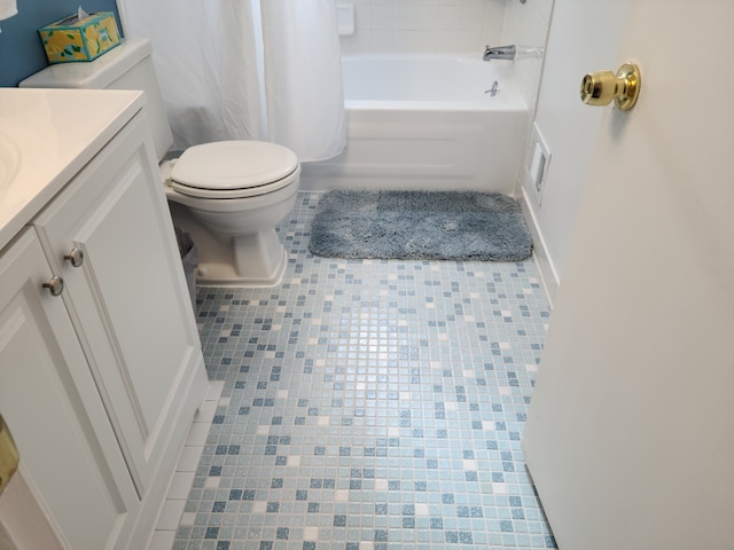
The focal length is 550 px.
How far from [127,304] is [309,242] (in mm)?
1222

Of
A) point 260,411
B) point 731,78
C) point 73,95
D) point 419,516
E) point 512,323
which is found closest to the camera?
point 731,78

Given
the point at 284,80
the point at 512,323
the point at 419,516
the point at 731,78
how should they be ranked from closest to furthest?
the point at 731,78, the point at 419,516, the point at 512,323, the point at 284,80

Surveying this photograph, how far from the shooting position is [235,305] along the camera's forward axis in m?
1.95

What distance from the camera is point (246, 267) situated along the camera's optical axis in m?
2.01

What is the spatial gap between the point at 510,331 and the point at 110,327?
125 centimetres

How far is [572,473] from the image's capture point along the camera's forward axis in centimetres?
110

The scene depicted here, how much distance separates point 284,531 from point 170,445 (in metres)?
0.34

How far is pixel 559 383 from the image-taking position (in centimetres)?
115

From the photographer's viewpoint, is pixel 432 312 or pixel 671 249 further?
pixel 432 312

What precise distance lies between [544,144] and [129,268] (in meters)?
1.59

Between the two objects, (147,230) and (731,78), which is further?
(147,230)

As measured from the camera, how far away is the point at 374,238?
224 centimetres

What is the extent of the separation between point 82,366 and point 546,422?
0.94 meters

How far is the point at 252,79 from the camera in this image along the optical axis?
7.17 ft

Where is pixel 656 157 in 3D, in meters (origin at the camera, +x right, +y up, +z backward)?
(0.40, 0.16, -0.75)

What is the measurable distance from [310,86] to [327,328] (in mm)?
1017

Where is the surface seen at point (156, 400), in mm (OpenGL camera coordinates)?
(-462, -276, -1208)

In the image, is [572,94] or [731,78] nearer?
[731,78]

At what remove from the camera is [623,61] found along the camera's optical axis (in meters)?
0.84

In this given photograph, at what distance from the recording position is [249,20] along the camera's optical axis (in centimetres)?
207

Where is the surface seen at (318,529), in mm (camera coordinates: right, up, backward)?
(-114, -597, -1286)

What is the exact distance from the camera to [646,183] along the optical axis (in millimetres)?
785
